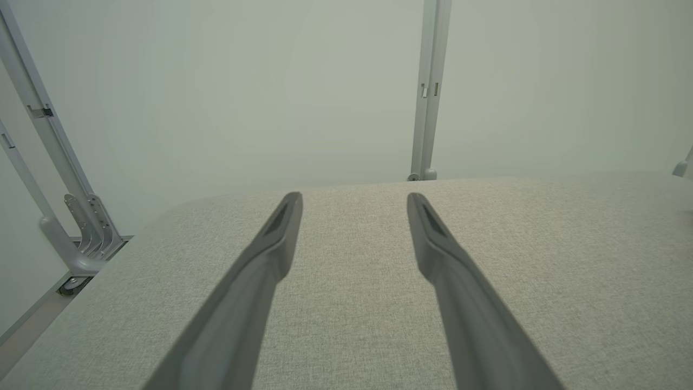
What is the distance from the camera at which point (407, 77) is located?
2.254ft

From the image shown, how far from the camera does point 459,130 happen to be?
77.4 cm

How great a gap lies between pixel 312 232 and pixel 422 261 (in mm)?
286

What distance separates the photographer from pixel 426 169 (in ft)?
2.711

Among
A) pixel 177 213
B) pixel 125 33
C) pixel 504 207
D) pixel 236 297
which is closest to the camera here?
pixel 236 297

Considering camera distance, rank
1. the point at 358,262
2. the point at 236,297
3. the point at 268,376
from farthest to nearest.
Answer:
the point at 358,262 → the point at 268,376 → the point at 236,297

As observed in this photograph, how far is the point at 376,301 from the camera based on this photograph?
26.0 centimetres

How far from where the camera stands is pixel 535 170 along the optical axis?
84.5 centimetres

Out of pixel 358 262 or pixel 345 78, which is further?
pixel 345 78

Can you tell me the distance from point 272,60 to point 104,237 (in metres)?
0.791

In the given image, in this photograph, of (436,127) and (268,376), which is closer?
(268,376)

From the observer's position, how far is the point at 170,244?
0.364 metres

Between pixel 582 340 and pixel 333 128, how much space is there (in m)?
0.640

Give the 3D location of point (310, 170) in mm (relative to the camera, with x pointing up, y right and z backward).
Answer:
(46, -111, -786)

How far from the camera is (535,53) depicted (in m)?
0.685

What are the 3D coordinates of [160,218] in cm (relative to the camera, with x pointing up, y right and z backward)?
(-5.7, -32.4, -44.7)

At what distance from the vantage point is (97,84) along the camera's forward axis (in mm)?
632

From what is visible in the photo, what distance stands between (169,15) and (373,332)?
2.489ft

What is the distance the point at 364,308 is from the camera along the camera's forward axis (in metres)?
0.255

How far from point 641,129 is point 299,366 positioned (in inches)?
46.74

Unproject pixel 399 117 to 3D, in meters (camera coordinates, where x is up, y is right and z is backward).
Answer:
(0.190, 0.142, -0.734)

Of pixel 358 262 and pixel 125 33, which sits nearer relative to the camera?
pixel 358 262

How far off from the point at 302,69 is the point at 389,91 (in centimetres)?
23.0
